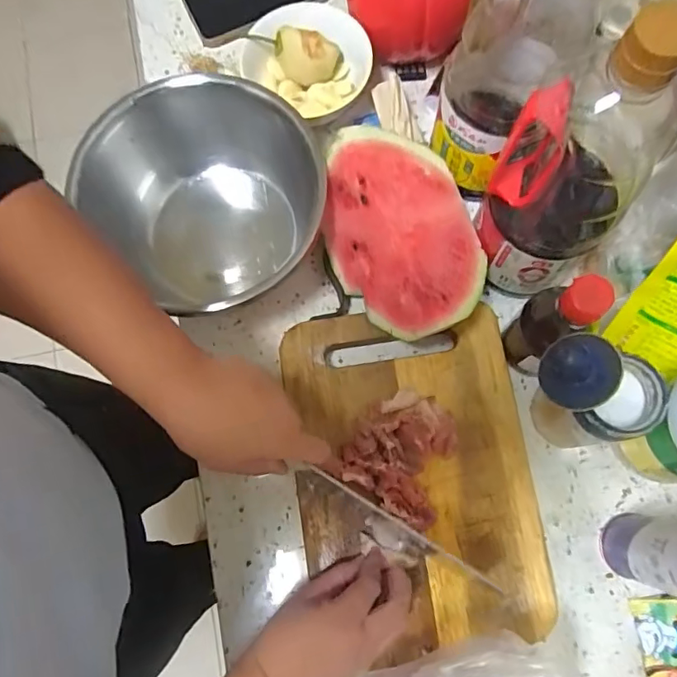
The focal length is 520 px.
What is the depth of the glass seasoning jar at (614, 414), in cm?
42.4
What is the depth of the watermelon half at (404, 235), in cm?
44.6
